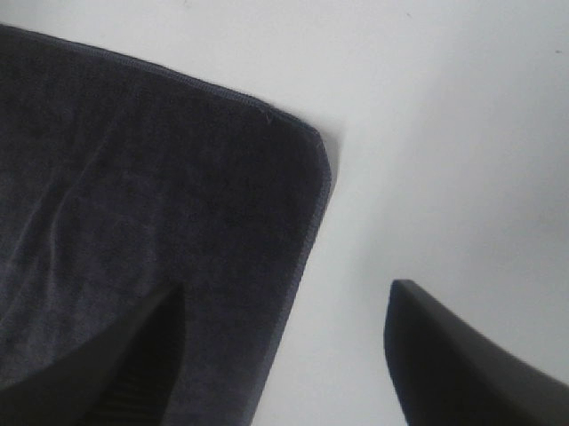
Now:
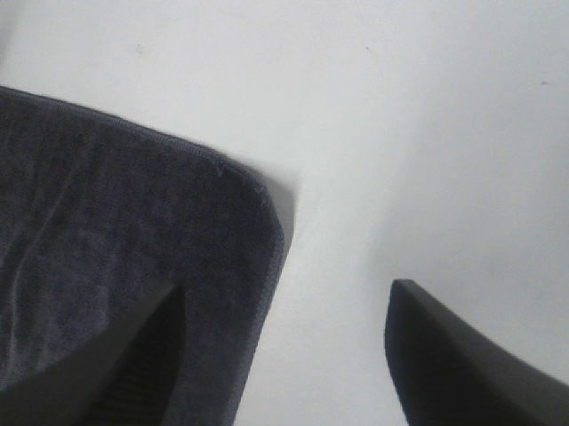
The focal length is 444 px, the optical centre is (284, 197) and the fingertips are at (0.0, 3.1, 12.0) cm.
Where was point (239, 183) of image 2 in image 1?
[287, 131]
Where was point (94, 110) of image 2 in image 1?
[138, 59]
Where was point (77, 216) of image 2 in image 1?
[122, 159]
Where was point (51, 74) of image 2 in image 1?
[90, 23]
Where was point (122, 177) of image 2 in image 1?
[169, 124]
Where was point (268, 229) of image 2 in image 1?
[315, 172]
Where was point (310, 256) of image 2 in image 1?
[354, 195]
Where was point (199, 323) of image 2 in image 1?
[248, 257]
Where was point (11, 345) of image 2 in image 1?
[49, 284]
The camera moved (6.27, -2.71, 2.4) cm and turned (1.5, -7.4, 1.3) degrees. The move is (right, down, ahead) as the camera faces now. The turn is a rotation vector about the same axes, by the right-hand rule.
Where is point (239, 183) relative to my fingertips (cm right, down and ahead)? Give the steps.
In image 1: (287, 131)
Lens distortion: small
Without the rotation = (287, 131) rotated by (-1.5, 7.4, -1.3) degrees = (343, 142)
Disparity in x = 343 - 239 = 104 px
Pixels from centre = 343 - 284 = 59 px
Depth = (focal length × move right - pixels from centre × move ahead) / disparity = (444 × 6.27 - 59 × 2.4) / 104 = (2783.88 - 141.6) / 104 = 2642.28 / 104 = 25.4 cm
Right of the camera = (x - centre x) × depth / focal length = (239 - 284) × 25.4 / 444 = -2.6 cm
Down from the camera = (y - centre y) × depth / focal length = (183 - 197) × 25.4 / 444 = -0.8 cm
Offset = (right, down, depth) - fingertips = (-2.6, -0.8, 25.4) - (0.0, 3.1, 12.0) = (-2.6, -3.9, 13.4) cm
Would the fingertips close on that exact spot? no
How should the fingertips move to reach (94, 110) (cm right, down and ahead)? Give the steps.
In image 1: (138, 59)
Lens distortion: small
Without the rotation = (138, 59) rotated by (-1.5, 7.4, -1.3) degrees = (197, 79)
Disparity in x = 197 - 94 = 103 px
Pixels from centre = 197 - 284 = -87 px
Depth = (focal length × move right - pixels from centre × move ahead) / disparity = (444 × 6.27 - (-87) × 2.4) / 103 = (2783.88 - (-208.8)) / 103 = 2992.68 / 103 = 29.1 cm
Right of the camera = (x - centre x) × depth / focal length = (94 - 284) × 29.1 / 444 = -12.5 cm
Down from the camera = (y - centre y) × depth / focal length = (110 - 197) × 29.1 / 444 = -5.7 cm
Offset = (right, down, depth) - fingertips = (-12.5, -5.7, 29.1) - (0.0, 3.1, 12.0) = (-12.5, -8.8, 17.1) cm
Would the fingertips close on that exact spot? no
